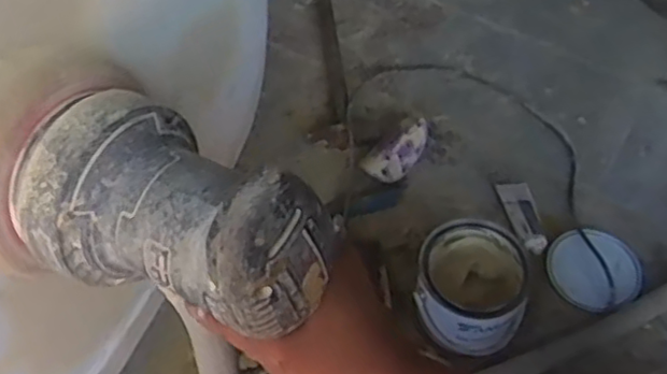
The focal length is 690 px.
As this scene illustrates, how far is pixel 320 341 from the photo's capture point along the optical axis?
1.247 ft

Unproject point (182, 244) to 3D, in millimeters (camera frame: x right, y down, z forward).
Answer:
(-76, 29, 345)

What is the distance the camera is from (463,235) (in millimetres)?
982

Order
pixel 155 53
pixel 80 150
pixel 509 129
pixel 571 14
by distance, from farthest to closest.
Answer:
1. pixel 571 14
2. pixel 509 129
3. pixel 155 53
4. pixel 80 150

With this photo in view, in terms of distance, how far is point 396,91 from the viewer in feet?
4.209

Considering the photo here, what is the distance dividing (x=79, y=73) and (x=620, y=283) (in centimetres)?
87.4

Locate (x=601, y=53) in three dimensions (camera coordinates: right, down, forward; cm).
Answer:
(50.1, -25.0, 128.6)

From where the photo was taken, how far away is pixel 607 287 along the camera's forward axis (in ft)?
3.353

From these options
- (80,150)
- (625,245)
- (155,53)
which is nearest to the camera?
(80,150)

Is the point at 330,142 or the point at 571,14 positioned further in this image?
the point at 571,14

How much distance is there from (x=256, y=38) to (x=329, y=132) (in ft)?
1.939

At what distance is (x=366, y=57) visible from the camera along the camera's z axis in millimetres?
1326

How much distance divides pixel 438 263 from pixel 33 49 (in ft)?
2.513

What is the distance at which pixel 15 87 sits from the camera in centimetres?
36.0

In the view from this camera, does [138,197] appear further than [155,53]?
No

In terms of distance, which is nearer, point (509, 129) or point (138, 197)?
point (138, 197)

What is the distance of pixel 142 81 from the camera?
454 mm

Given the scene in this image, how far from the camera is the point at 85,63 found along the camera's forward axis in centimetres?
39.7

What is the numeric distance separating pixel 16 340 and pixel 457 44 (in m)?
1.050

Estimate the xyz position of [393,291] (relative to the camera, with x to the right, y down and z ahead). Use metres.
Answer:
(0.091, 0.159, 1.047)

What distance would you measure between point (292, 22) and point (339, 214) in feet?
1.605

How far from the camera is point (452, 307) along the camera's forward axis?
2.918ft

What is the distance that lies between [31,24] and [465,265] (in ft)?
2.538
